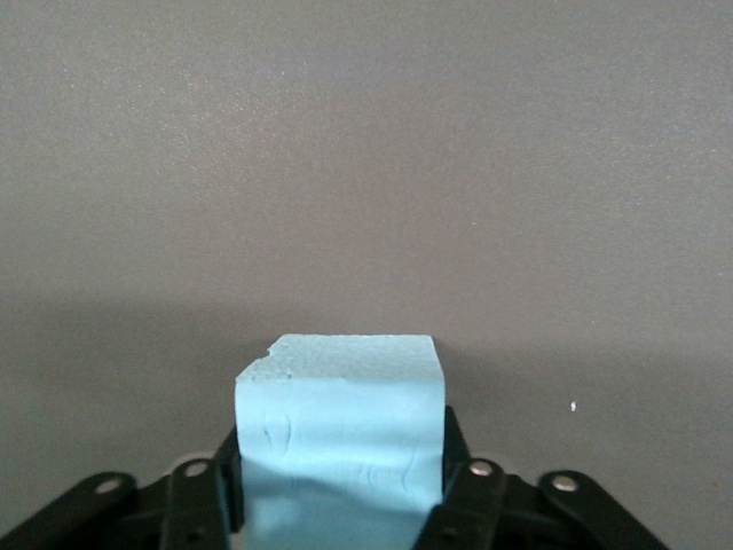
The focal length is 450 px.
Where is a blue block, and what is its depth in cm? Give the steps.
Location: (339, 413)
Edge pixels: (239, 442), (442, 442)
Apparent span = 442 - 239 = 203 px
Real span ≈ 5.8 cm
Distance from the camera = focal length * real span / apparent span = 450 * 5.8 / 203 = 12.9 cm
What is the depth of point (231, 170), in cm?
17.6
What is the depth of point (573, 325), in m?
0.175
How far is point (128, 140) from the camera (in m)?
0.177
